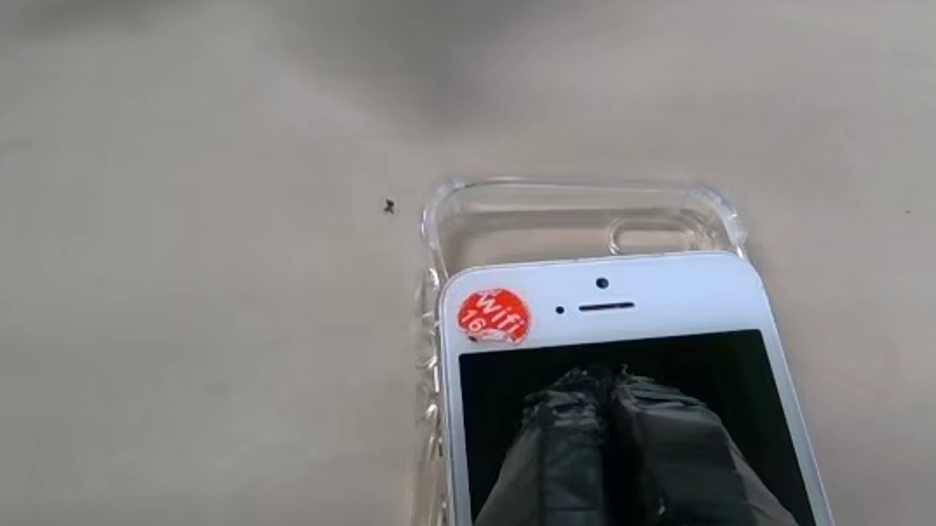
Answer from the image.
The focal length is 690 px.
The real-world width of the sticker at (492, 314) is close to 1.2 cm.
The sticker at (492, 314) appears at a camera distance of 11.4 cm.
